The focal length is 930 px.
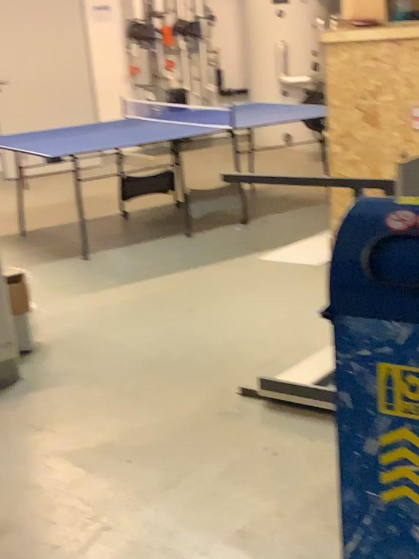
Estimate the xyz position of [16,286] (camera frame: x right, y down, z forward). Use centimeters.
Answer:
(-89, 3, 437)

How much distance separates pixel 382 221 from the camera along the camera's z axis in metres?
2.07

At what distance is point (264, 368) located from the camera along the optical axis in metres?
4.15

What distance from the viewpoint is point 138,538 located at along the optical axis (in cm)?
286

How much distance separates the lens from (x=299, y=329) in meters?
4.51

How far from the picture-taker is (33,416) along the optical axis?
3904 mm

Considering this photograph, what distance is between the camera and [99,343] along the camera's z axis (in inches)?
188

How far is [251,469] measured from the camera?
325 centimetres

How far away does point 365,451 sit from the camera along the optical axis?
2177 mm

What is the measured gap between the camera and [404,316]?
201 cm
